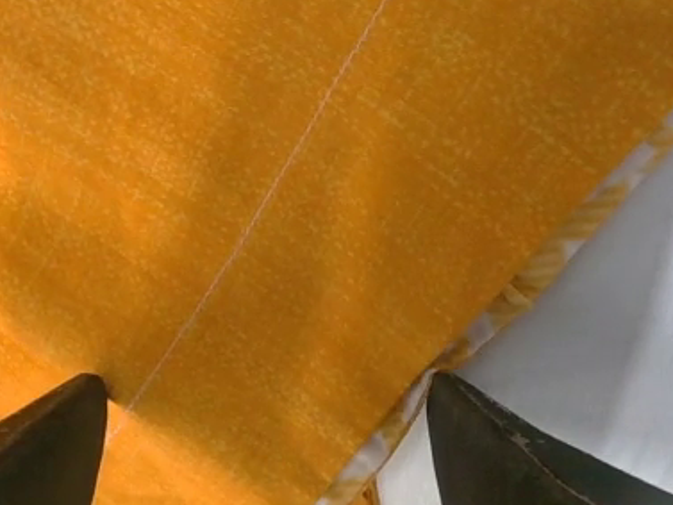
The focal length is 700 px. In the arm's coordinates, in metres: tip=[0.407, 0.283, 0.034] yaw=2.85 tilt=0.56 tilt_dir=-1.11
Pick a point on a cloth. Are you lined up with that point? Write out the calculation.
Cloth: at (207, 132)
Where the gripper would land: (271, 375)
Offset right in the picture ≈ -0.014 m
Offset up in the picture ≈ 0.051 m
Picture right, in the arm's axes = (cos(yaw), sin(yaw)) = (cos(2.85), sin(2.85)) = (-0.958, 0.287)
Picture up, in the arm's axes = (-sin(yaw), cos(yaw)) = (-0.287, -0.958)
Move = offset right × picture right + offset up × picture up = -0.014 × (-0.958, 0.287) + 0.051 × (-0.287, -0.958) = (-0.001, -0.053) m
Target = tip + move = (0.407, 0.283) + (-0.001, -0.053) = (0.406, 0.230) m
Length of the move = √((-0.001)² + (-0.053)²) = 0.053 m
Lined up (within 0.02 m)? 0.053 ≥ 0.02, so no
